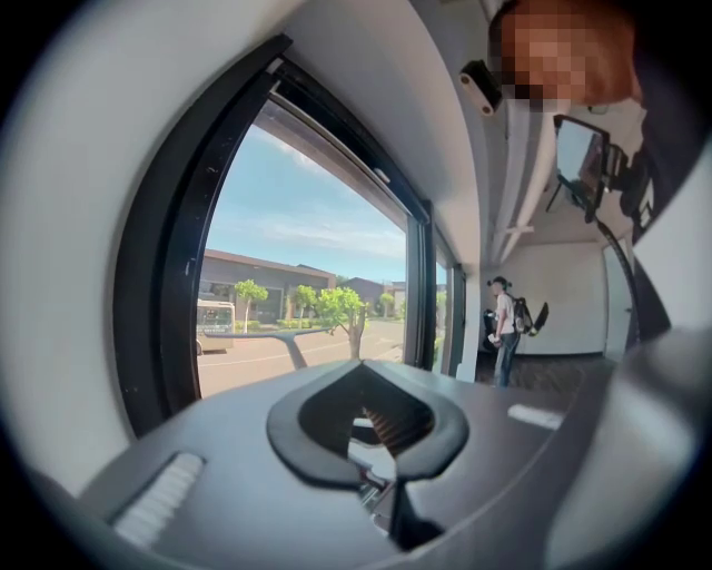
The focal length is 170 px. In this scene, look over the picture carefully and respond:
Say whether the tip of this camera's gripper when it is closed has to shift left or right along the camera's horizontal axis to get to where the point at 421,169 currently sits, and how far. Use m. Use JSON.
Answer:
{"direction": "right", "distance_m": 0.246}

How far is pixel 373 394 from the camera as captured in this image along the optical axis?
0.292ft

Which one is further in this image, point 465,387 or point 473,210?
point 473,210

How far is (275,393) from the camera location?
62 millimetres

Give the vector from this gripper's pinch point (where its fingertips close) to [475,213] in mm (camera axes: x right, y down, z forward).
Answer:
(671, -448, 698)

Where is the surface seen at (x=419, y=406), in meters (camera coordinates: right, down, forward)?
(0.028, 0.055, 0.061)

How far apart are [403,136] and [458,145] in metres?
0.194

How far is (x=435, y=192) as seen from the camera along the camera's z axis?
0.693 meters

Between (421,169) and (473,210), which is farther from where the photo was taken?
(473,210)

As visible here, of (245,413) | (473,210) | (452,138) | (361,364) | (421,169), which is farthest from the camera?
(473,210)

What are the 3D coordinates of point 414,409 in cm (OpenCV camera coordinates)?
(2.6, 5.8, 6.4)

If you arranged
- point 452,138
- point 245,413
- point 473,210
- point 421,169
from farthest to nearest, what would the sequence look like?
1. point 473,210
2. point 421,169
3. point 452,138
4. point 245,413

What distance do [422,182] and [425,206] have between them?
0.506ft

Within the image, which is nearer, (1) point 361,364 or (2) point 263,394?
(2) point 263,394

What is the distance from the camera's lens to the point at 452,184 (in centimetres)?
62.2

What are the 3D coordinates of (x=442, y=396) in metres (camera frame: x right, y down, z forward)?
(0.037, 0.050, 0.061)

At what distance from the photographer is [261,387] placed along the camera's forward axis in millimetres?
64

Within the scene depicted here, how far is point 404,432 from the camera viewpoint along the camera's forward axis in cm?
6.9

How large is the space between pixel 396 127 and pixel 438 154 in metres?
0.187

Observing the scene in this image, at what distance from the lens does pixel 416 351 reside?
657 millimetres

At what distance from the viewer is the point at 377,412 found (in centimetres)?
8.7

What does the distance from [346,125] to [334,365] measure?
0.494 m

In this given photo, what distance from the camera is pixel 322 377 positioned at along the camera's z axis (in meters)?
0.079

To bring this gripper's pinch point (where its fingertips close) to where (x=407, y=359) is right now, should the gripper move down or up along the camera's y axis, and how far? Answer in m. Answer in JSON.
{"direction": "down", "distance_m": 0.271}

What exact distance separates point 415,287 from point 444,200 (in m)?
0.481

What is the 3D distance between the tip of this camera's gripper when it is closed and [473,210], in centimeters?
103.6

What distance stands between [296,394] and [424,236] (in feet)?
2.612
